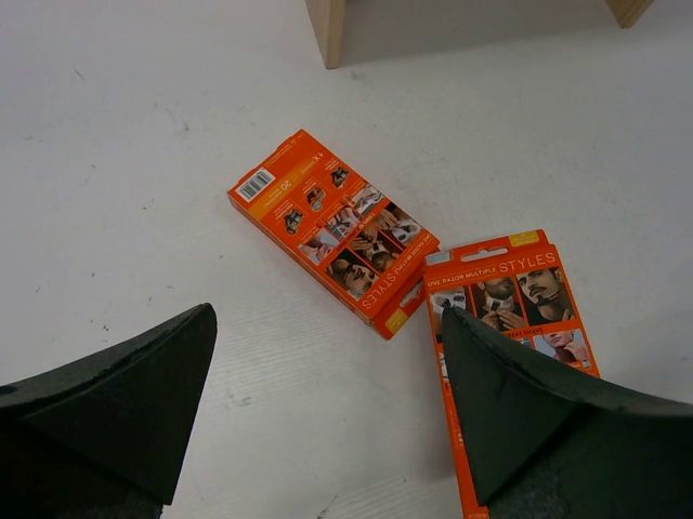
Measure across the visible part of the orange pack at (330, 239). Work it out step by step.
Real span ~ 10.1 cm
Edges: (305, 269), (375, 188)
Span in the image = sqrt((375 - 305)**2 + (269 - 188)**2) = 107 px
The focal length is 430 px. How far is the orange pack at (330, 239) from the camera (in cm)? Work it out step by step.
Distance = focal length * real span / span in the image = 430 * 10.1 / 107 = 40.6 cm
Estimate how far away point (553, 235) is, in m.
0.42
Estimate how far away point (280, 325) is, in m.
0.37
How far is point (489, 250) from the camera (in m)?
0.34
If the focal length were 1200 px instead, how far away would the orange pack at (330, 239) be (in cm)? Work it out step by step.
Distance = focal length * real span / span in the image = 1200 * 10.1 / 107 = 113.3 cm
